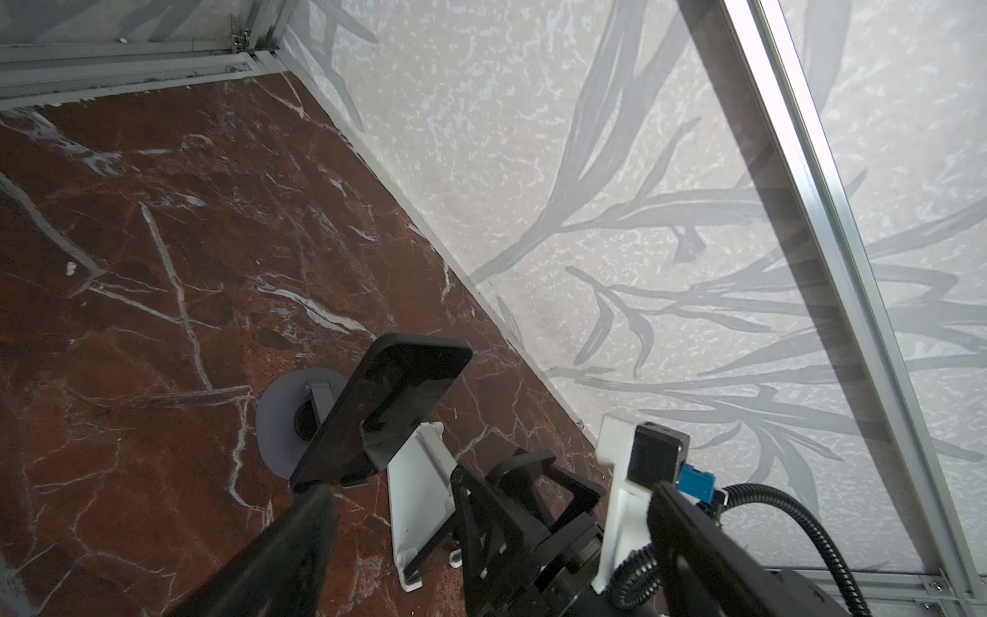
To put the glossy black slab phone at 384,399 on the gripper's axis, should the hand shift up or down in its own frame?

Move down.

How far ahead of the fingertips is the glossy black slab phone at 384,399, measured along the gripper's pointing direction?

Estimated 107 millimeters.

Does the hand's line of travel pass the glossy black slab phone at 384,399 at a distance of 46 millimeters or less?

no

